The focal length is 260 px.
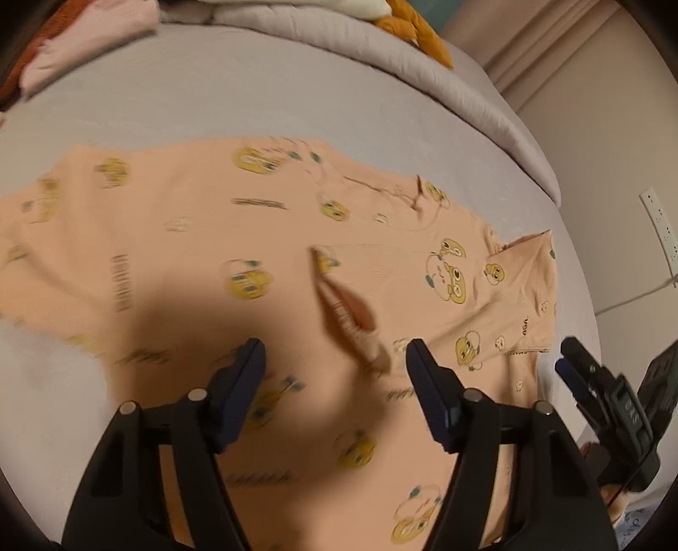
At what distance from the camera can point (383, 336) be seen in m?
0.154

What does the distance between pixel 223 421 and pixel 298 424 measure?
59 mm

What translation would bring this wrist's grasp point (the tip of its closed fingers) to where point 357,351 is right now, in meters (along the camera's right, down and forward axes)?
(0.010, 0.007, 0.013)

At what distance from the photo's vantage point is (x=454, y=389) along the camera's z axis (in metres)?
0.077

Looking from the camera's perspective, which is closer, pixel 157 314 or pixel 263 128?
pixel 157 314

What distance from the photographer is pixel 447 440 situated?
0.214ft

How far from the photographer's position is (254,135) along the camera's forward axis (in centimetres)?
18.1

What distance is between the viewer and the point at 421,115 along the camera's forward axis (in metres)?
0.351

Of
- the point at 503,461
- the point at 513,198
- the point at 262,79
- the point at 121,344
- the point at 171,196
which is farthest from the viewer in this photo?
the point at 513,198

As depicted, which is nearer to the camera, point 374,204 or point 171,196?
point 171,196

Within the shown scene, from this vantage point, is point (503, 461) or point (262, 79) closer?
point (503, 461)

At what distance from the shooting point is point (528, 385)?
0.200 metres

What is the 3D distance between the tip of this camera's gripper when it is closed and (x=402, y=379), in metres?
0.051

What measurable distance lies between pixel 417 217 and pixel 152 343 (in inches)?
8.52

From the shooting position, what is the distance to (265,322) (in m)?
0.128

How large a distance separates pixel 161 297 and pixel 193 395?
0.064 meters

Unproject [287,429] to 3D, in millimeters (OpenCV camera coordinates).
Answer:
(-26, 74, 109)

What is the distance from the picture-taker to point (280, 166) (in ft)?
0.571

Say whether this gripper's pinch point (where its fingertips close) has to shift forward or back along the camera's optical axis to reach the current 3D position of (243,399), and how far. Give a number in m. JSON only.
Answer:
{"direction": "back", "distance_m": 0.051}

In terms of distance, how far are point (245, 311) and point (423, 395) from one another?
0.093m

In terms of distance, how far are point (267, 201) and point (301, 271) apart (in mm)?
52

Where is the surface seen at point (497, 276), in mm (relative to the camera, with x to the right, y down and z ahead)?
(163, -2, 237)

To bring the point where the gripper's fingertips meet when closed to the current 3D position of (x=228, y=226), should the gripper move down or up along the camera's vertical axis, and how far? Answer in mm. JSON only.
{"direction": "up", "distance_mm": 65}

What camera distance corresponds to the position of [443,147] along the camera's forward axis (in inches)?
12.94

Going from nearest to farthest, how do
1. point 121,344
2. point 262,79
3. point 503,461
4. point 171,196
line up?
point 121,344 → point 171,196 → point 503,461 → point 262,79

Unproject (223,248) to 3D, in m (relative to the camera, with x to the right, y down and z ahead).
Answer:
(-0.065, -0.016, 0.134)

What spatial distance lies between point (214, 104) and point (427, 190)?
22.4cm
